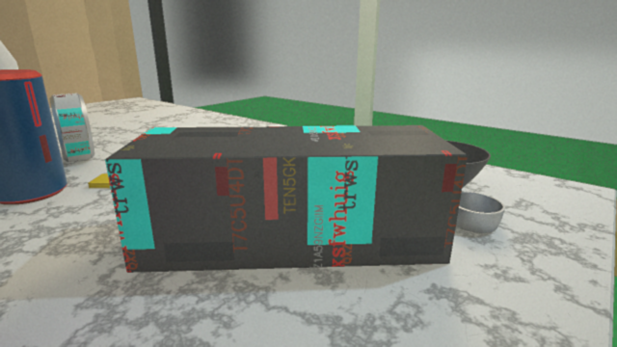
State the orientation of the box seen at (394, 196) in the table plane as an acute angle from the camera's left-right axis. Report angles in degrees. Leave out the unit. 3
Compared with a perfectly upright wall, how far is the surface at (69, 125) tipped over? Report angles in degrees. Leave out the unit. 15
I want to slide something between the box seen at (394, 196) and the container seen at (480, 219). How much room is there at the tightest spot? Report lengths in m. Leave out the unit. 0.026
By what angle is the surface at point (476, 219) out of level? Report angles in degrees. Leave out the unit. 85
